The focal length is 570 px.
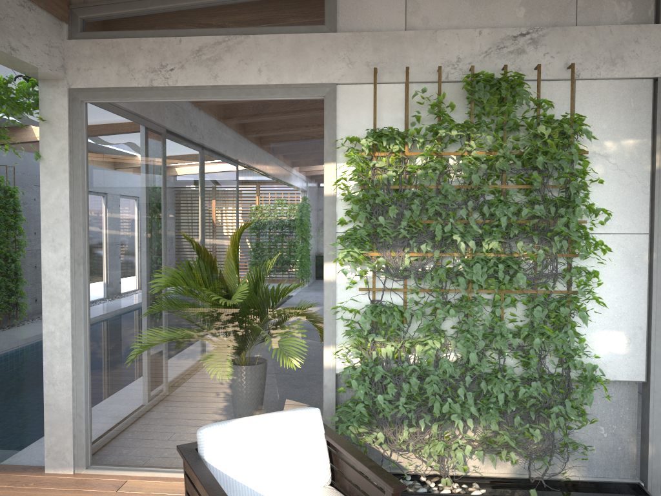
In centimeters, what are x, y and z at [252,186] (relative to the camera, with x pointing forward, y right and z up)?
(384, -53, 41)

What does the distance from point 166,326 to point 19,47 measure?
76.6 inches

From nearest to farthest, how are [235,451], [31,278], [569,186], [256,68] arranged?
[235,451], [569,186], [256,68], [31,278]

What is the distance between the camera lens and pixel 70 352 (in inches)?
155

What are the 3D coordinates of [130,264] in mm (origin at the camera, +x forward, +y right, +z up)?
(3938, -1374, -113)

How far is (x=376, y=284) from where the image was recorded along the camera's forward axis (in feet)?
12.4

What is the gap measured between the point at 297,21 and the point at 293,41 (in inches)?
6.2

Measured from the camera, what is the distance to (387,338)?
3527 millimetres

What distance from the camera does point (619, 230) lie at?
3.62 m

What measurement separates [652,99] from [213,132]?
9.24 feet

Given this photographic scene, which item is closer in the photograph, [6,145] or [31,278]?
[6,145]

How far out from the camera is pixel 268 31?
375 centimetres

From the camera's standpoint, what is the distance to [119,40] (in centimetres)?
382

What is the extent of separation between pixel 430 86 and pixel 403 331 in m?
1.58

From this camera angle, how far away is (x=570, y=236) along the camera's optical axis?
3507 millimetres

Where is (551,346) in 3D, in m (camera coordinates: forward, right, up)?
(3.50, 1.35, -0.60)

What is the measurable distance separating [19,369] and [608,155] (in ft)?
23.1

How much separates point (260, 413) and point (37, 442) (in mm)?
2087

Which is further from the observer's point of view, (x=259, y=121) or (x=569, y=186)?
(x=259, y=121)

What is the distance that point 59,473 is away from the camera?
13.1 feet

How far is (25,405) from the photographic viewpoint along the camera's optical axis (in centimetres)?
575

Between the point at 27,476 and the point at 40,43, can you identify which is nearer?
the point at 40,43

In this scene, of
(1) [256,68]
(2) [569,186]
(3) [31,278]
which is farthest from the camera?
(3) [31,278]
